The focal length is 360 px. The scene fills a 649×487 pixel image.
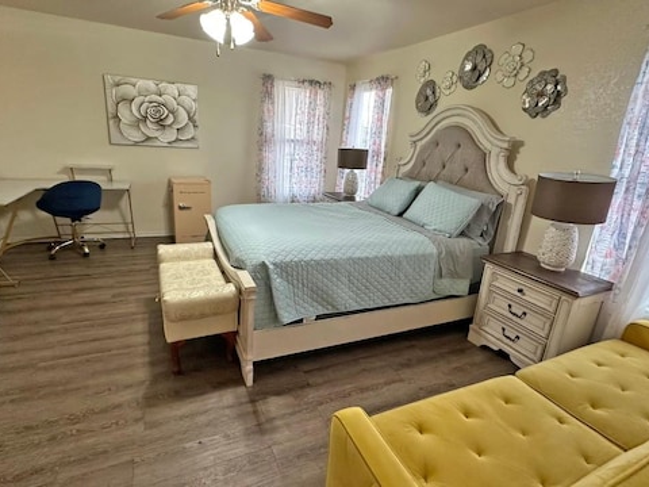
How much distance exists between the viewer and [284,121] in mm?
4652

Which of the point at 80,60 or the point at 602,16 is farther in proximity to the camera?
the point at 80,60

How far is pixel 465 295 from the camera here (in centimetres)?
264

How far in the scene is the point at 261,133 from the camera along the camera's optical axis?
180 inches

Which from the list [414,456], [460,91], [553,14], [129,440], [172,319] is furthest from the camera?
[460,91]

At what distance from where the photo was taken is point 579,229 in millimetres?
2332

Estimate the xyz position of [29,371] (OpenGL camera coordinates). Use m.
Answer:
(-1.70, -0.73, -2.00)

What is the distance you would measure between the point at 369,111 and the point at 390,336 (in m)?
2.93

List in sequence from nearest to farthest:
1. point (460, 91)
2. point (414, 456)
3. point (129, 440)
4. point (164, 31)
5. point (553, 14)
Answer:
1. point (414, 456)
2. point (129, 440)
3. point (553, 14)
4. point (460, 91)
5. point (164, 31)

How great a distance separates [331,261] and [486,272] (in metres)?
1.14

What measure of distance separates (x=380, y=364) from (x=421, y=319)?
47 centimetres

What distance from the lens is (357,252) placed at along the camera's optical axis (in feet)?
7.39

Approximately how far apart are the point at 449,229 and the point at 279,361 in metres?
1.58

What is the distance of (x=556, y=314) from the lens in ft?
6.80

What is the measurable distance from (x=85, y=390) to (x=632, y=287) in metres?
3.03

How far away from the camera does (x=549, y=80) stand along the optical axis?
8.12 ft

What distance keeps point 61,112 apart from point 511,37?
14.4ft

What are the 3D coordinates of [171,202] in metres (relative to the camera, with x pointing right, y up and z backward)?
(-1.96, 0.52, -4.47)

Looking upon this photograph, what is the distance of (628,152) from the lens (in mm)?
2036

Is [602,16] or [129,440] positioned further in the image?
[602,16]

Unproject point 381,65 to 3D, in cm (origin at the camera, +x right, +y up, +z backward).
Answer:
(66, 207, -417)

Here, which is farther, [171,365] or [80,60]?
[80,60]

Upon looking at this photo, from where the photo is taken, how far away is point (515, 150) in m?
2.74
